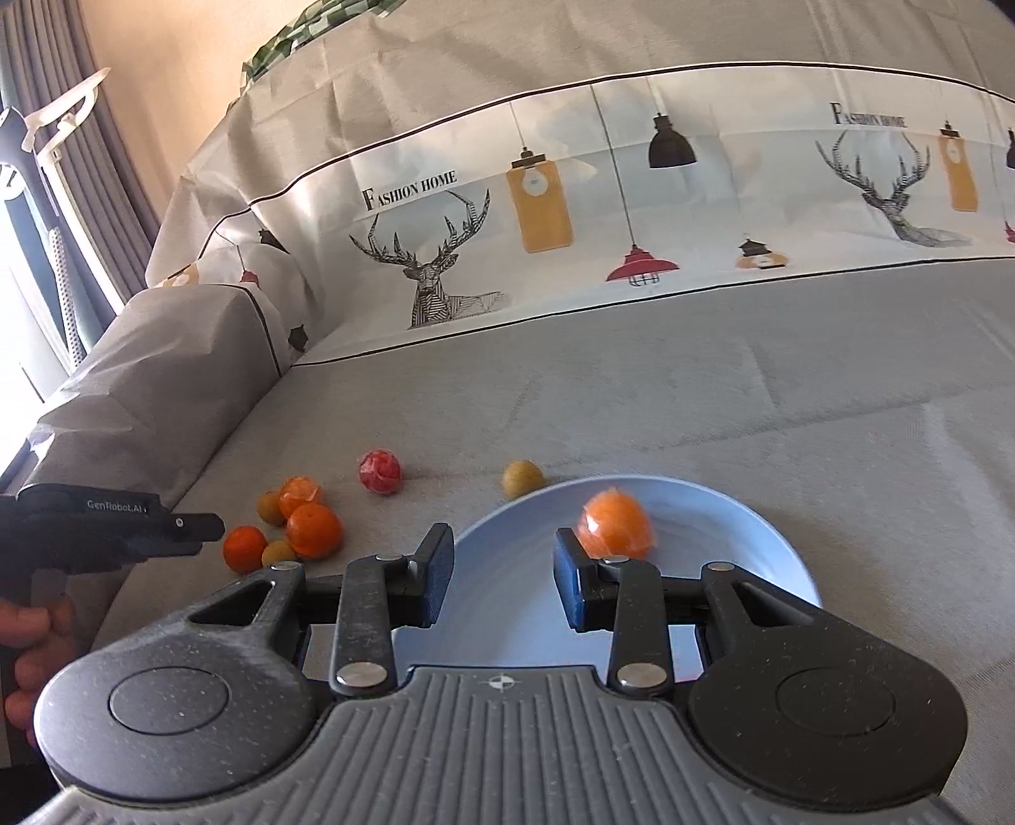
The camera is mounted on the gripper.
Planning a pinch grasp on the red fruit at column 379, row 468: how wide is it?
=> approx. 3.1 cm
